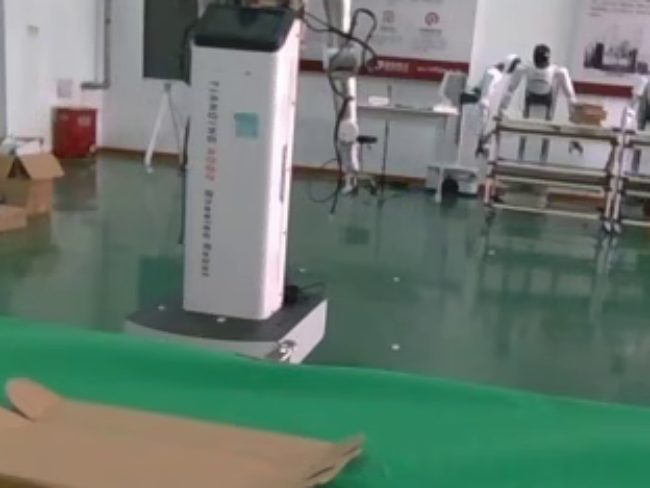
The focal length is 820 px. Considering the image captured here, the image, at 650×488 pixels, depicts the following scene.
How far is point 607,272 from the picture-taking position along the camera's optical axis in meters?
4.71

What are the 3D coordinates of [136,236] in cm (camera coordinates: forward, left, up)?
(479.3, 107.9, 3.4)

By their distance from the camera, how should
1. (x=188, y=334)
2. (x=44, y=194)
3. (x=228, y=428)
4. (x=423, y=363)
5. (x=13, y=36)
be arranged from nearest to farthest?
(x=228, y=428), (x=188, y=334), (x=423, y=363), (x=44, y=194), (x=13, y=36)

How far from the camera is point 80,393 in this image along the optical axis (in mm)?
740

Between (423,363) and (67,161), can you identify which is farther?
(67,161)

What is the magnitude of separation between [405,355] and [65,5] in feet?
16.38

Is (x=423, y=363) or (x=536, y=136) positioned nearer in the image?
(x=423, y=363)

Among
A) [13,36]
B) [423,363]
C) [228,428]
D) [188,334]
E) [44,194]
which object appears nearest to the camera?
[228,428]

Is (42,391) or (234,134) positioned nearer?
(42,391)

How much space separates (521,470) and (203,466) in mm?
241

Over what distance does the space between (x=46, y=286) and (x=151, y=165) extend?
323.8 centimetres

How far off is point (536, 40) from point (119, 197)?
10.849ft

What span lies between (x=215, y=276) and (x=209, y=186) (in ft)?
0.93

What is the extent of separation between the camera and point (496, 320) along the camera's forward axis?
369.2 centimetres

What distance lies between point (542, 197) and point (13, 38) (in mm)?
4157

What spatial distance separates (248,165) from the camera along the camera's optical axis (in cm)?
255.9

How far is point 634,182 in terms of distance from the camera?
570.0 centimetres

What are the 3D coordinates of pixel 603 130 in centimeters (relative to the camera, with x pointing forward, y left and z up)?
(563.7, -193.0, 78.4)

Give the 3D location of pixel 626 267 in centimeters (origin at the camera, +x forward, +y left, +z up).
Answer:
(479.1, -180.1, -14.3)

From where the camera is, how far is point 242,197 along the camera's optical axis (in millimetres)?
2581

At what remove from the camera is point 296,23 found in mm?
2586

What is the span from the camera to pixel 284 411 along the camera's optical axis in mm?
716

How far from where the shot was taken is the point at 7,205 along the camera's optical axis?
4911mm
